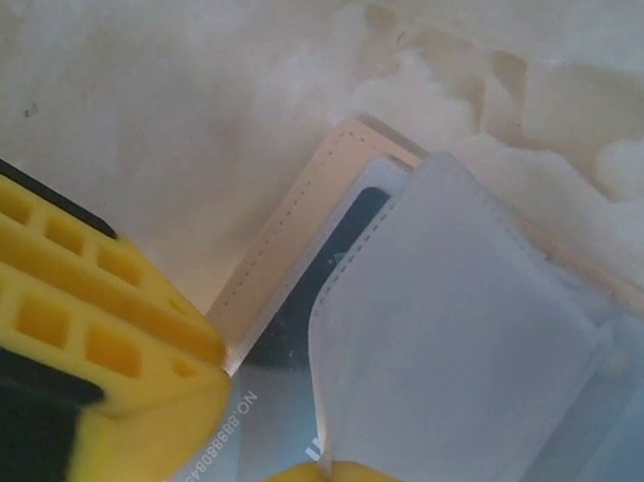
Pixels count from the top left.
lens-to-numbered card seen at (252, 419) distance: 12.8 centimeters
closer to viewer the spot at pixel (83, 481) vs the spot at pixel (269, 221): the spot at pixel (83, 481)
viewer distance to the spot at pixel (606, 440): 10.9 centimeters
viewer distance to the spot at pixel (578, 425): 11.1 centimeters
